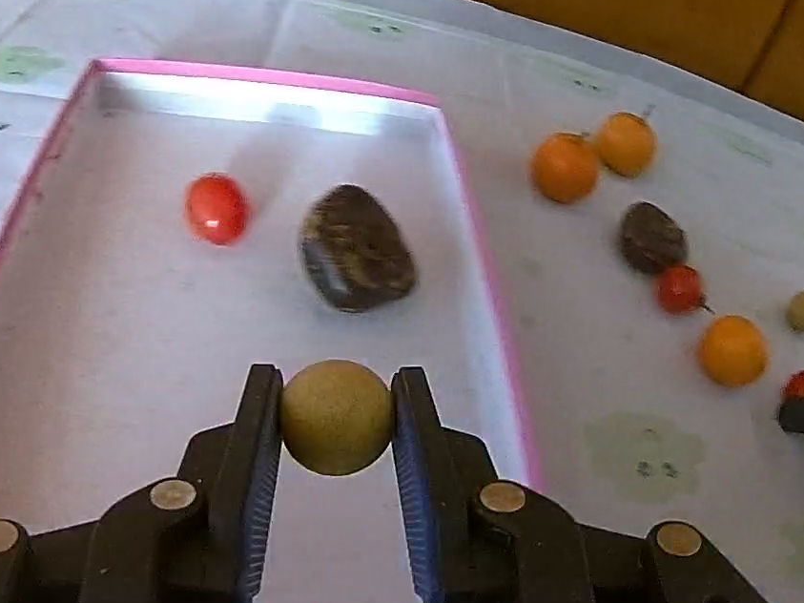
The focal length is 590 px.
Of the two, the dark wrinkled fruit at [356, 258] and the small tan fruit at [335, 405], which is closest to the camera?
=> small tan fruit
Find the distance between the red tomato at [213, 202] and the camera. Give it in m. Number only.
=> 0.23
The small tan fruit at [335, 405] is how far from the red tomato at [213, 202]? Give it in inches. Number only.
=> 6
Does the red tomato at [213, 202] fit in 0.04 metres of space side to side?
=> yes
